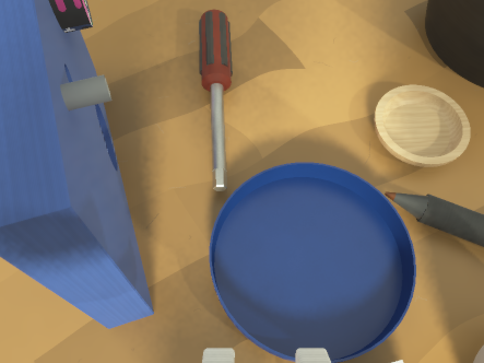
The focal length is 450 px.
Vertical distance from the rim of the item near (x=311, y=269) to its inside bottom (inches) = 0.5
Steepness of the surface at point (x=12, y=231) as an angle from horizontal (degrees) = 90
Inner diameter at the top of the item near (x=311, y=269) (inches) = 3.7
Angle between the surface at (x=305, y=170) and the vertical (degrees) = 5
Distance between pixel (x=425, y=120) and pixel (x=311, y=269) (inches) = 4.5
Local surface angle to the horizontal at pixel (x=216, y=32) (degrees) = 8
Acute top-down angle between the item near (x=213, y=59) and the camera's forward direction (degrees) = 6
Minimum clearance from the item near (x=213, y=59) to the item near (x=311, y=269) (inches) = 0.2
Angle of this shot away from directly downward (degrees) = 27
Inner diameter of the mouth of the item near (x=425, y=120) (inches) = 1.8
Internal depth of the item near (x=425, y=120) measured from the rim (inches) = 0.3
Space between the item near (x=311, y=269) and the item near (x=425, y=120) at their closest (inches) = 1.1
